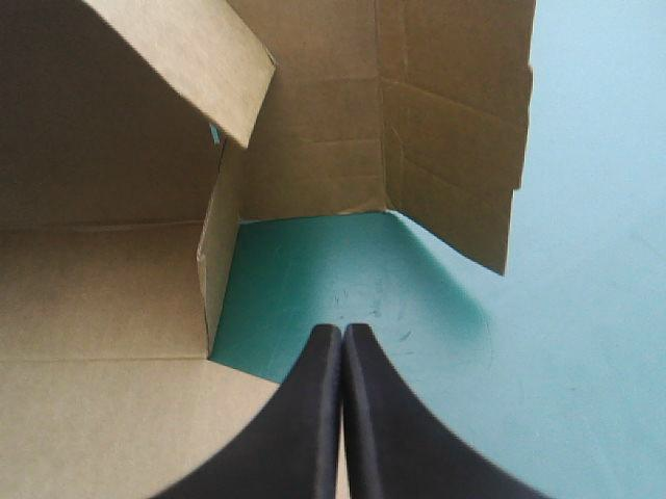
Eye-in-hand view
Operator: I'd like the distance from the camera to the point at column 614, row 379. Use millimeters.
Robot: 269
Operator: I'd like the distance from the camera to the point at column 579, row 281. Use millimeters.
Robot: 304
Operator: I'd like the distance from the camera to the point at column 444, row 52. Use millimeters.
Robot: 248
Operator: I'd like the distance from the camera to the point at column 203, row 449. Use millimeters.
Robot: 262
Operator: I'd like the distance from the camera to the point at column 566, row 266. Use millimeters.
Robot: 311
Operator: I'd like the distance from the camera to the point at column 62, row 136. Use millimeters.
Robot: 324
